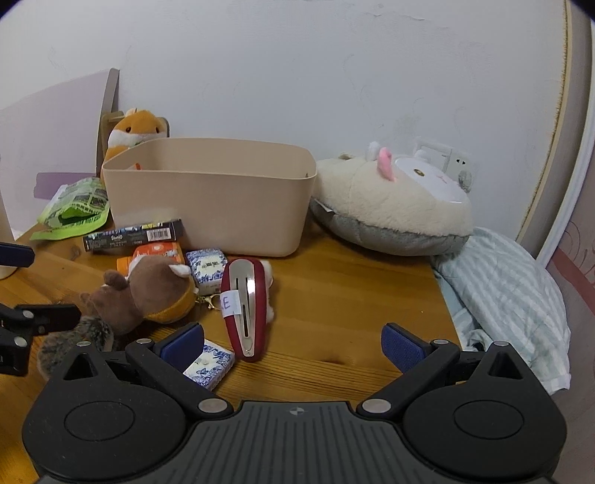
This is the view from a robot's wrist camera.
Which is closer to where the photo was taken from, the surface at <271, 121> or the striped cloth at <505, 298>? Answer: the striped cloth at <505, 298>
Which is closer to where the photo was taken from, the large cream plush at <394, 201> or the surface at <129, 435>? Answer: the surface at <129, 435>
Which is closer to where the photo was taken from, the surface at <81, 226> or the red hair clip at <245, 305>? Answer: the red hair clip at <245, 305>
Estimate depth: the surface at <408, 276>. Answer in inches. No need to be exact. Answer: 15 in
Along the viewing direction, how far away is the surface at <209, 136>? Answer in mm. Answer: 606 mm
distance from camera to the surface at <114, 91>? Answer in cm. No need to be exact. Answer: 53 cm
